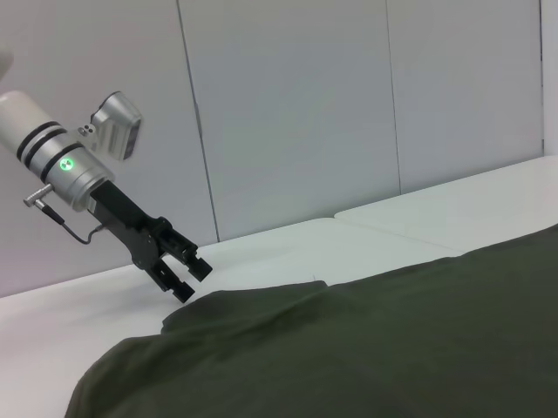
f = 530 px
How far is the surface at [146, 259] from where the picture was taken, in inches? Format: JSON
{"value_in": 24.1}
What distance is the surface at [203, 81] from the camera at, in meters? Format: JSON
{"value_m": 0.832}
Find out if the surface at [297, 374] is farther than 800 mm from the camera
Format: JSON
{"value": false}
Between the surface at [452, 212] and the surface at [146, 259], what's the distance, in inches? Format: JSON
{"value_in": 19.7}
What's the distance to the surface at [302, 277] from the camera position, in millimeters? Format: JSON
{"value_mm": 658}
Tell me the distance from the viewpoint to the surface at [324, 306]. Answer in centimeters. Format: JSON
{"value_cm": 51.2}
